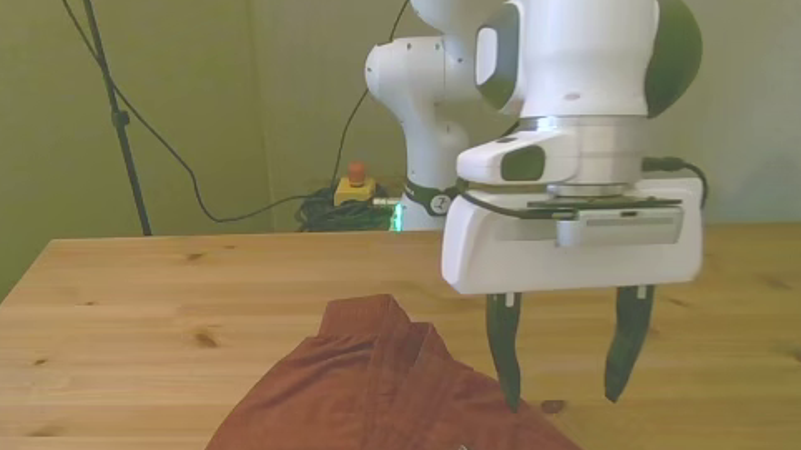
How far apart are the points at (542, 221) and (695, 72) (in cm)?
19.3
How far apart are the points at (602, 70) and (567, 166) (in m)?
0.065
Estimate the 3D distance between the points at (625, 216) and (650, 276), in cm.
5.1
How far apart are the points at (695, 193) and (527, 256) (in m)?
0.134
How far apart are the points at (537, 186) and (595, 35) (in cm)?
10.4
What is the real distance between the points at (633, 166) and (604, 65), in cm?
7.1
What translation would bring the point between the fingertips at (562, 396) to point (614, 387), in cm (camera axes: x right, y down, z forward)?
4.0, -0.7, -0.3
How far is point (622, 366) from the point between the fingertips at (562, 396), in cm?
5.1
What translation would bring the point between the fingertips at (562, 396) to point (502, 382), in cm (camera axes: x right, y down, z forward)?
-5.0, -1.2, -0.6
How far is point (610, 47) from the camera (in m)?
0.418
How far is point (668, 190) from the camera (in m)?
0.472
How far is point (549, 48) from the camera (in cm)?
43.9
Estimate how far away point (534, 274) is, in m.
0.472
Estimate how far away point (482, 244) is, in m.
0.462
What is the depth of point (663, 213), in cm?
47.8
